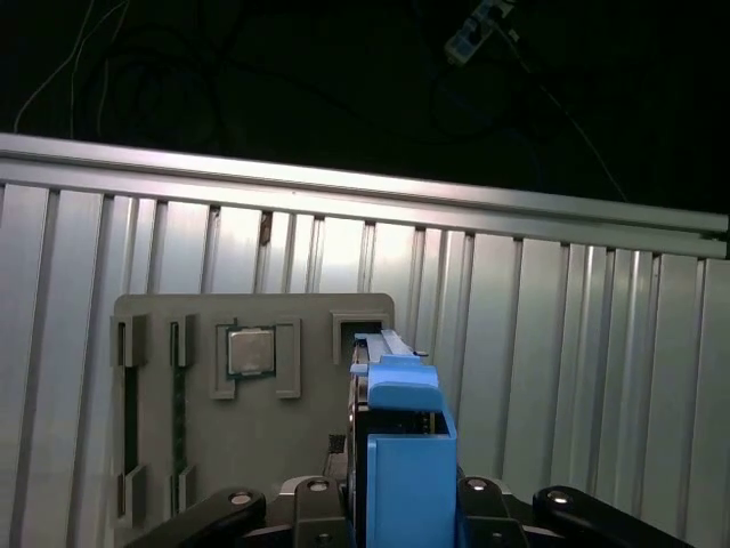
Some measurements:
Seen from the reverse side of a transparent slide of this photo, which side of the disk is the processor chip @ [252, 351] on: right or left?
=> right
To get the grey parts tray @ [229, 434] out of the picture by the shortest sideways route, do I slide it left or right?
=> left
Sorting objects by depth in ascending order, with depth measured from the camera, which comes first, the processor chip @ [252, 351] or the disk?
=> the disk
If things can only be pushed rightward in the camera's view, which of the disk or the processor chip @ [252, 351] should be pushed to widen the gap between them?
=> the disk
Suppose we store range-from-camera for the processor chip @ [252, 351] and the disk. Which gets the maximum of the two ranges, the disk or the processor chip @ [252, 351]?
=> the processor chip
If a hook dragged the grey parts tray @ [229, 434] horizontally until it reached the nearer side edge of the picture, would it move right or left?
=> left
